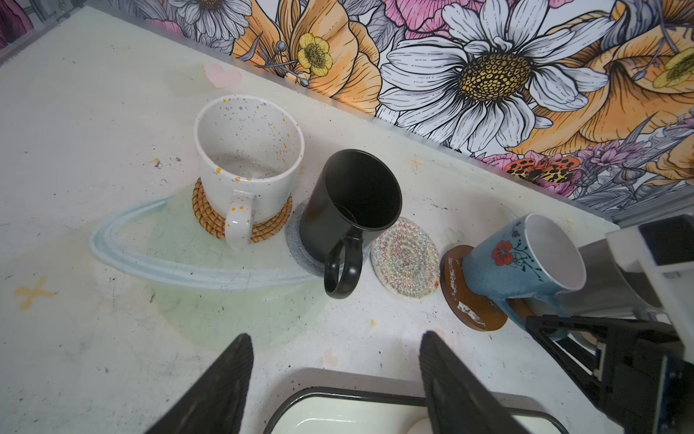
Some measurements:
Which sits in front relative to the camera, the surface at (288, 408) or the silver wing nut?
silver wing nut not found

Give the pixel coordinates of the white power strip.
not in frame

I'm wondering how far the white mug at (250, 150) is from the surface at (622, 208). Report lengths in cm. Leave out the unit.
88.7

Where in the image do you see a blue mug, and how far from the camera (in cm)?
(522, 259), 25.3cm

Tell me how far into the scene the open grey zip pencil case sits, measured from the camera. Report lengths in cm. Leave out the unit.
no open grey zip pencil case in this image

